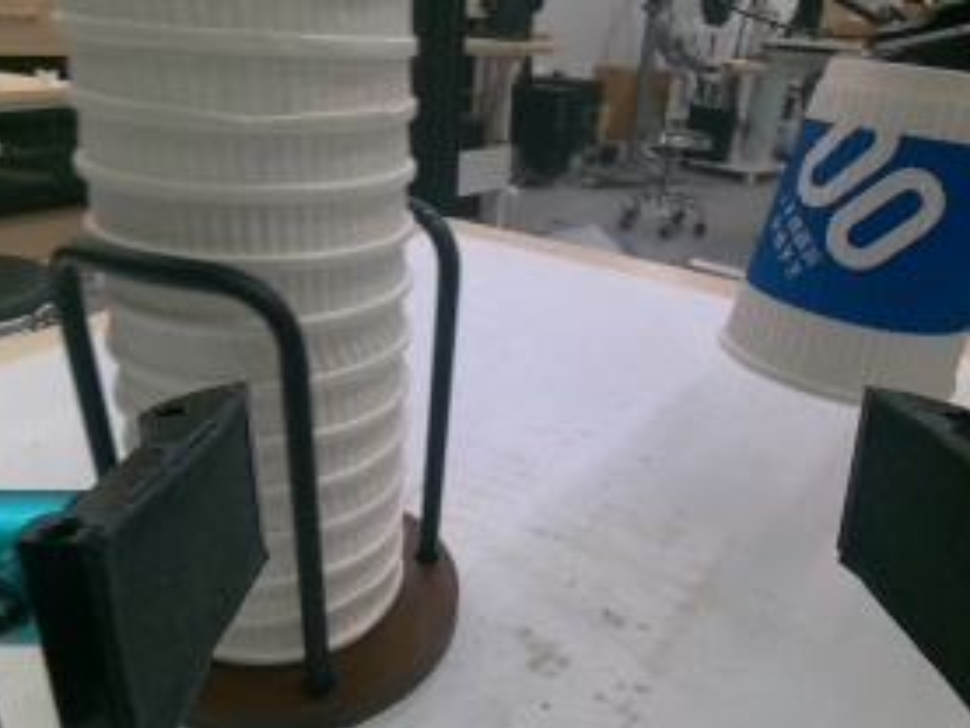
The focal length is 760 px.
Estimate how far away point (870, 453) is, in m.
0.10
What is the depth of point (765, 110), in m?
4.30
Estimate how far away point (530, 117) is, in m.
3.95
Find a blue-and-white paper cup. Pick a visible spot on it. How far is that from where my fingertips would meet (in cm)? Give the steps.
Where the fingertips would meet: at (548, 469), depth ≈ 11.4 cm
Blue-and-white paper cup: at (866, 271), depth ≈ 21.6 cm
Forward = object depth - fingertip depth = 21.6 - 11.4 = 10.2 cm
Right of the fingertips ≈ 10.0 cm
Down from the fingertips ≈ -5.0 cm
Distance = √(forward² + right² + down²) = √(10.2² + 10.0² + (-5.0)²) = 15.1 cm
